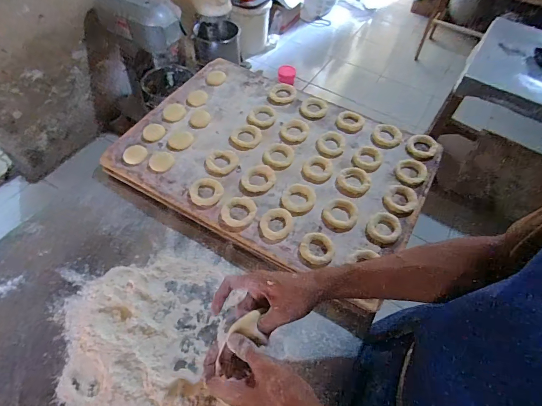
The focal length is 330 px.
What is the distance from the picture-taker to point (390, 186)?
658mm

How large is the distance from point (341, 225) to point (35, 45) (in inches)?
63.90

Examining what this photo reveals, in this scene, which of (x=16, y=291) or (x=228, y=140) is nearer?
(x=16, y=291)

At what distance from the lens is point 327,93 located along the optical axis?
7.864ft

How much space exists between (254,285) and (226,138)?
0.38m

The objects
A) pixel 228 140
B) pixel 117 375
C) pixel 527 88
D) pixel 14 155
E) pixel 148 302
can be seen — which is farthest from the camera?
pixel 14 155

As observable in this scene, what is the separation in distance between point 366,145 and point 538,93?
1.26 meters

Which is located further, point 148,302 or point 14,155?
point 14,155

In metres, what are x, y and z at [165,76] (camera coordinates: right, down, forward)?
(-0.561, -0.669, 1.773)

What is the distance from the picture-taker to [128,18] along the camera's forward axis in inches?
57.63

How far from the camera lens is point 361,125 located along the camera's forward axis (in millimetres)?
754

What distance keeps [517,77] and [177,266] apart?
160.6cm

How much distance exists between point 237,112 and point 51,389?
23.73 inches

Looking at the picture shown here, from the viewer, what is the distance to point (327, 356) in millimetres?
521

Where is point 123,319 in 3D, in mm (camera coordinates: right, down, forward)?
(-236, 186, 535)

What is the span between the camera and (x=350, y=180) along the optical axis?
0.67m

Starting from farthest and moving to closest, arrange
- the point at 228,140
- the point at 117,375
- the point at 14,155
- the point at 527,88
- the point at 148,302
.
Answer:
1. the point at 14,155
2. the point at 527,88
3. the point at 228,140
4. the point at 148,302
5. the point at 117,375

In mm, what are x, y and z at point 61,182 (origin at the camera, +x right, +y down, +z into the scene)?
(-1163, -112, 1854)

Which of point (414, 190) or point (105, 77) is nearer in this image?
point (414, 190)

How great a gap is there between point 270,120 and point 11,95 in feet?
4.56

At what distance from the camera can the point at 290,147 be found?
71.7 centimetres

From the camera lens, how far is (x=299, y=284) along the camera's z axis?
427 millimetres

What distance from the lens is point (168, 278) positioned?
57.9 centimetres
